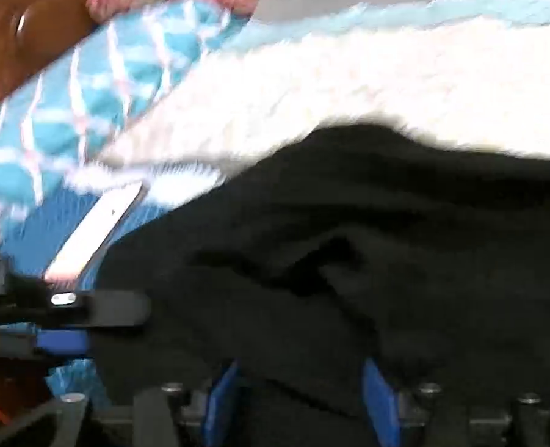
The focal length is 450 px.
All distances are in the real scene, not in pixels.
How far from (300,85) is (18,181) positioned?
1.437ft

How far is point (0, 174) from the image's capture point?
23.03 inches

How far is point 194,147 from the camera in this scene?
1.511 ft

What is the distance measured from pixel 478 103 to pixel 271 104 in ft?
0.683

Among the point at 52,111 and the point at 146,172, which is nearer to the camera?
the point at 146,172

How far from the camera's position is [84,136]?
25.39 inches

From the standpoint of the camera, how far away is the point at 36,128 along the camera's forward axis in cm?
62.0

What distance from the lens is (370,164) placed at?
19.7 cm

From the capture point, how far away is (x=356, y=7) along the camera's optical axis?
0.604 meters

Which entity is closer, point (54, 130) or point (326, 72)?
point (326, 72)

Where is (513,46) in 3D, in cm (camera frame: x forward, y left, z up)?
(33.6, -20.3, 15.9)

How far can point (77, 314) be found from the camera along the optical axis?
16.9 centimetres

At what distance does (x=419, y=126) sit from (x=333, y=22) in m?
0.360

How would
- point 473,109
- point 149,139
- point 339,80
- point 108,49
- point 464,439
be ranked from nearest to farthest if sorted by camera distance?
1. point 464,439
2. point 473,109
3. point 339,80
4. point 149,139
5. point 108,49

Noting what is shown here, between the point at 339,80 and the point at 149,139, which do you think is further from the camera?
the point at 149,139

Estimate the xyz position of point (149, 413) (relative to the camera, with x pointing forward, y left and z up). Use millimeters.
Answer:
(80, 25, -36)

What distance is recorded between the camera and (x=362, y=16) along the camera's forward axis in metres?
0.561

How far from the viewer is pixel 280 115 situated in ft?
1.319

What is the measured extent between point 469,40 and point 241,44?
0.431m

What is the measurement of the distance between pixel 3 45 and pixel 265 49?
623 mm

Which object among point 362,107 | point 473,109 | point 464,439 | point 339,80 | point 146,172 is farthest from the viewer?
point 146,172

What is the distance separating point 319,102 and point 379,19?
0.219m

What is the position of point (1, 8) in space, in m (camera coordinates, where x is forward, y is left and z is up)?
(0.782, 0.600, 0.477)
